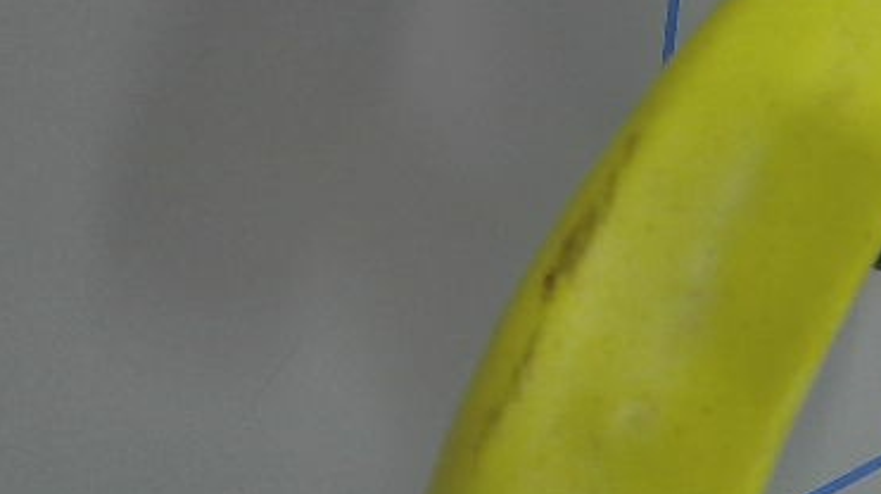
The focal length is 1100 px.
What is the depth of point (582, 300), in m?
0.12
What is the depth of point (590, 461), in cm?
11.3
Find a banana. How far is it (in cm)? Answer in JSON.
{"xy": [666, 336], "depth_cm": 11.7}
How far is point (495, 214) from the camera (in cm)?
48.0
